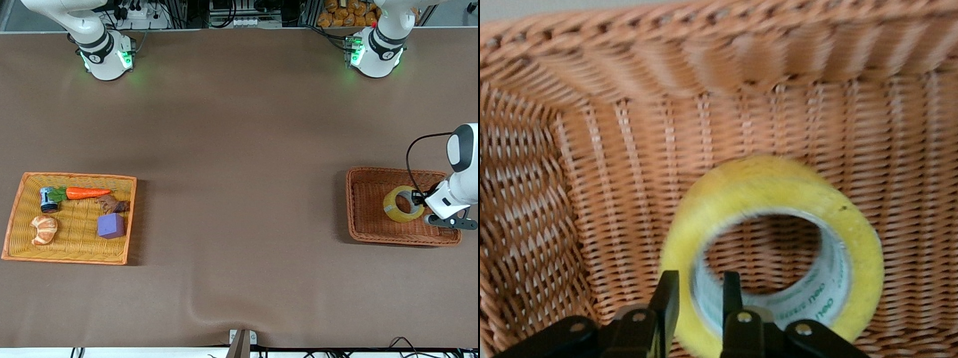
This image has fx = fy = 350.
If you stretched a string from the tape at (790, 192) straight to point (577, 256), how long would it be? Estimated: 15.8 centimetres.
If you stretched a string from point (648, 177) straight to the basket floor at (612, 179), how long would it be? Estimated: 2.3 centimetres.
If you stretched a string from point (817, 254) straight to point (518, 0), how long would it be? Estimated: 23.5 centimetres.
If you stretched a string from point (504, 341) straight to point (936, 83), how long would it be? Estimated: 28.2 centimetres.
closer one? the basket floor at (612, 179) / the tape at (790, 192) Should be the tape.
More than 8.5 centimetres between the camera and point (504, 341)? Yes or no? Yes.
